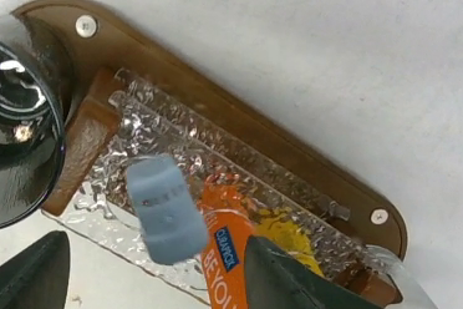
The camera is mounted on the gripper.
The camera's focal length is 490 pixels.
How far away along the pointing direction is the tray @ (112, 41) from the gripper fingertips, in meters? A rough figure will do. 0.16
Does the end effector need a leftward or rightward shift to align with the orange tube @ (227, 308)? right
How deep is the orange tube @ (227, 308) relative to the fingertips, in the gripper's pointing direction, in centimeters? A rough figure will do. 1
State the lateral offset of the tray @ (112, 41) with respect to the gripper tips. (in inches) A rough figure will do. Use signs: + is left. 1
